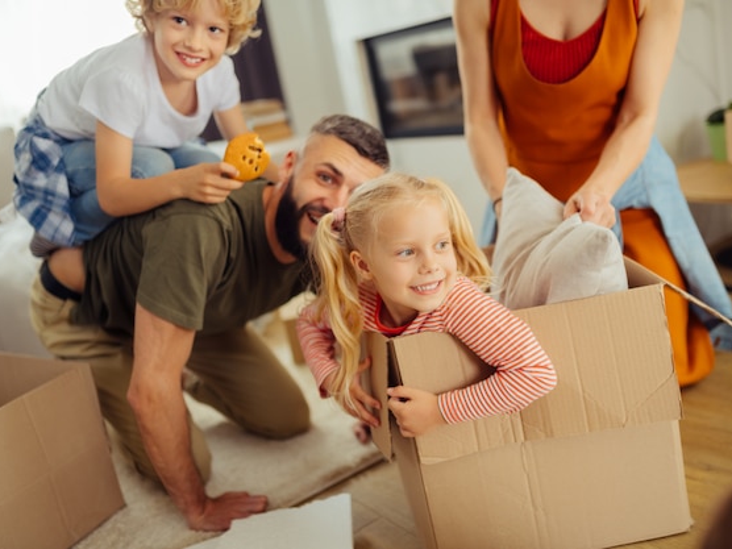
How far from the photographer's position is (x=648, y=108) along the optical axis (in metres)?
1.68

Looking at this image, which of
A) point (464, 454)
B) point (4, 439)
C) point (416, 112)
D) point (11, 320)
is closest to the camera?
point (464, 454)

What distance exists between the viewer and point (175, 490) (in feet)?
5.31

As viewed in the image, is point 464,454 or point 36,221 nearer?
point 464,454

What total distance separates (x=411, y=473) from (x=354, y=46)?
103 inches

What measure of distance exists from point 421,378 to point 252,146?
601 millimetres

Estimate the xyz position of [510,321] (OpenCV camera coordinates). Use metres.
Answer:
(0.20, 0.07, 1.17)

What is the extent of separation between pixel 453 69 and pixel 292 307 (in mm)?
1189

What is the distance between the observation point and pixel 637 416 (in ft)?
3.89

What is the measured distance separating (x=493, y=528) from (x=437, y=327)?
32 centimetres

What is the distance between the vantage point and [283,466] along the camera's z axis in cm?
185

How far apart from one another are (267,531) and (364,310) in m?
0.47

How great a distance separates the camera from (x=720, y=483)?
1432 millimetres

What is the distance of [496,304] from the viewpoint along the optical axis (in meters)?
1.20

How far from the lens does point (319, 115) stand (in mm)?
3941

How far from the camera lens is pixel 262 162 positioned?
1560 mm

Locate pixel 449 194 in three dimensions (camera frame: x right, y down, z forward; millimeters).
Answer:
(131, -126, 1298)

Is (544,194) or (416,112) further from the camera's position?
(416,112)

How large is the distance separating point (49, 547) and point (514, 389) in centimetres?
98

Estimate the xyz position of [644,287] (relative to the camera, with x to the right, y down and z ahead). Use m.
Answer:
(0.39, 0.02, 1.15)

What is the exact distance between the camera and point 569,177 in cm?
184

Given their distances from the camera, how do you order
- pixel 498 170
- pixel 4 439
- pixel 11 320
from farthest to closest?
1. pixel 11 320
2. pixel 498 170
3. pixel 4 439

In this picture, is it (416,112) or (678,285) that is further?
(416,112)
